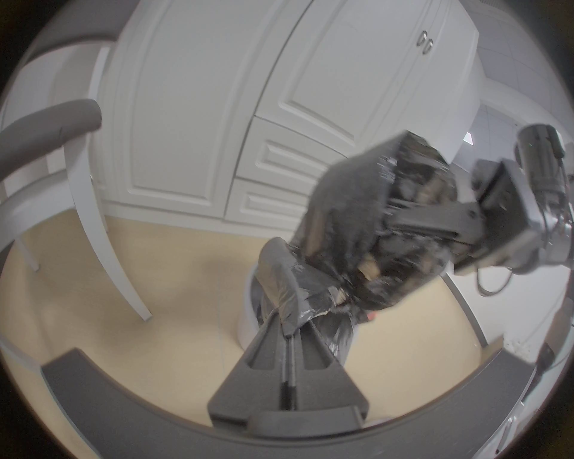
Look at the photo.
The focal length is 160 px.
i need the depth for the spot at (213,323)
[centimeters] about 35.1 cm
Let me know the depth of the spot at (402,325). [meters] about 0.594 m
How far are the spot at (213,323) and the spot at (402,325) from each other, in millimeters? about 859 mm
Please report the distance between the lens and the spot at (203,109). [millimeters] about 302 mm
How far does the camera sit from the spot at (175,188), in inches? about 16.7 in
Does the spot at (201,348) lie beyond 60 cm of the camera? no
